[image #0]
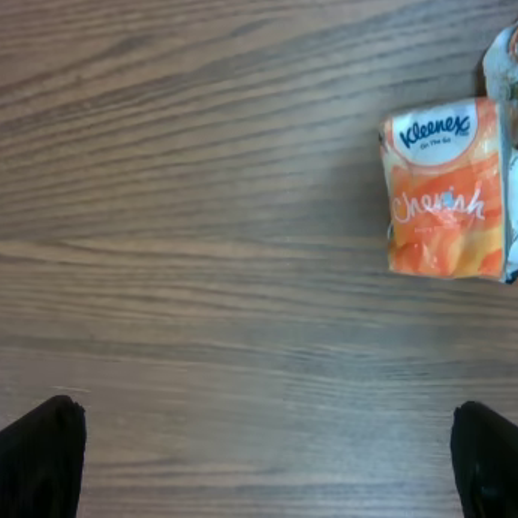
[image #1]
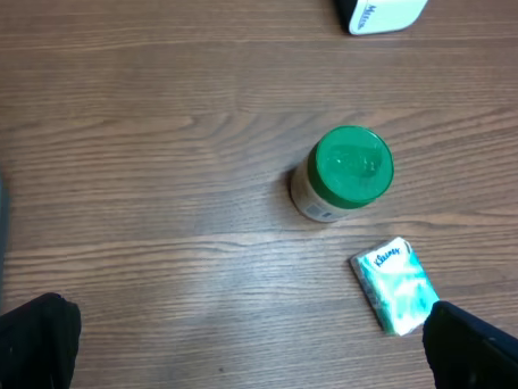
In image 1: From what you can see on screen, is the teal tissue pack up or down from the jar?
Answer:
down
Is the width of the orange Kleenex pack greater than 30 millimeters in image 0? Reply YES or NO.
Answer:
YES
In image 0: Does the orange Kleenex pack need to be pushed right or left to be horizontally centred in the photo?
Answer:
left
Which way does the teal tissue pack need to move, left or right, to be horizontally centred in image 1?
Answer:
left
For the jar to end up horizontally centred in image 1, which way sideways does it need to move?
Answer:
left
